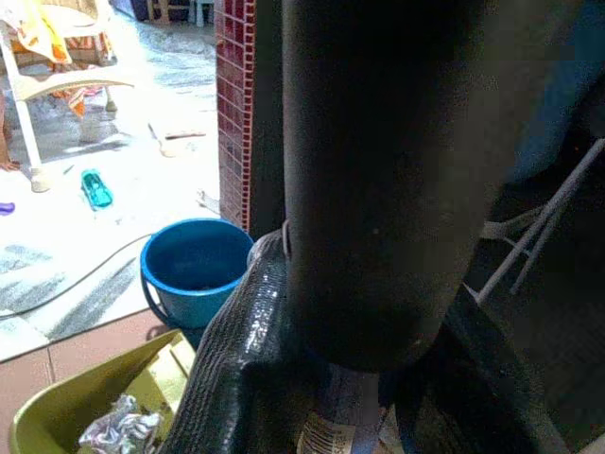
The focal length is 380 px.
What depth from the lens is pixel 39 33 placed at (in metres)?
1.341

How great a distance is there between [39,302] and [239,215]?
0.591 metres

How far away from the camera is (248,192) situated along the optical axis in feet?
3.510

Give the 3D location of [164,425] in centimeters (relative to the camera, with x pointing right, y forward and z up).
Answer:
(-21.4, 59.0, -32.0)

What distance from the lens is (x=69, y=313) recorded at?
40.34 inches

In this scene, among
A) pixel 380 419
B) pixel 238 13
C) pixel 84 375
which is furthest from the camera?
pixel 238 13

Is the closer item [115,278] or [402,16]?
[402,16]

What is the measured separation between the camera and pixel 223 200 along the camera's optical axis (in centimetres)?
122.1

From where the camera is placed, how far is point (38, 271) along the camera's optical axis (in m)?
1.124

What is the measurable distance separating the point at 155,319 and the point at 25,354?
30.0 cm

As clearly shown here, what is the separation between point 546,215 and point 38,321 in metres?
1.312

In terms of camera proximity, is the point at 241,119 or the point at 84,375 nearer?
the point at 84,375

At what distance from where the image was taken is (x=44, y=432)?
1.719 ft

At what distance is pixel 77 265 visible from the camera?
1159 millimetres

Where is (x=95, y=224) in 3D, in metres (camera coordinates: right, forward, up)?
(-0.711, 1.311, -0.020)

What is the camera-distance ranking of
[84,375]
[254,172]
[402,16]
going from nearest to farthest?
[402,16] → [84,375] → [254,172]

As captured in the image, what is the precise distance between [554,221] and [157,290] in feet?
3.246

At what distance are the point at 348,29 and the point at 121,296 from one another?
1.186m

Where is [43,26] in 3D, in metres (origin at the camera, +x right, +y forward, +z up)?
(-0.911, 1.353, 0.673)

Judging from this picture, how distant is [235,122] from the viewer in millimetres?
975

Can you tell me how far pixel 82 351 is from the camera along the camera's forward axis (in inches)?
37.12

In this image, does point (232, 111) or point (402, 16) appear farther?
point (232, 111)
